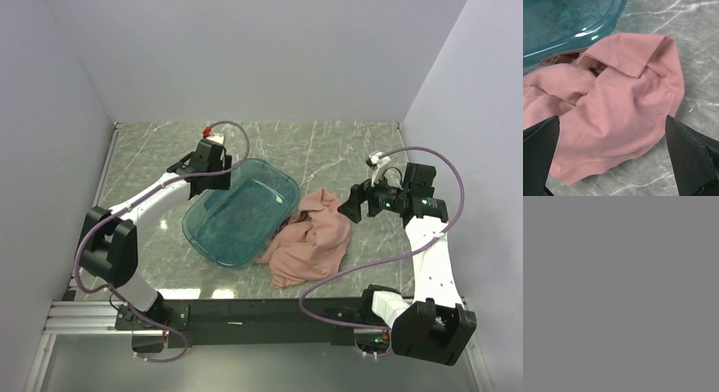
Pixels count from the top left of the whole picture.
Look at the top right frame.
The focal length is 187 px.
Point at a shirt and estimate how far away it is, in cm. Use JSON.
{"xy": [614, 108], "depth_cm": 25.7}
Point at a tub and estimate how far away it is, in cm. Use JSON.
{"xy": [552, 18], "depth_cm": 39.6}
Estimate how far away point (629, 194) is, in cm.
31.7
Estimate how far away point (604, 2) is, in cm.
37.3
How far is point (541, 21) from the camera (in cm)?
40.1
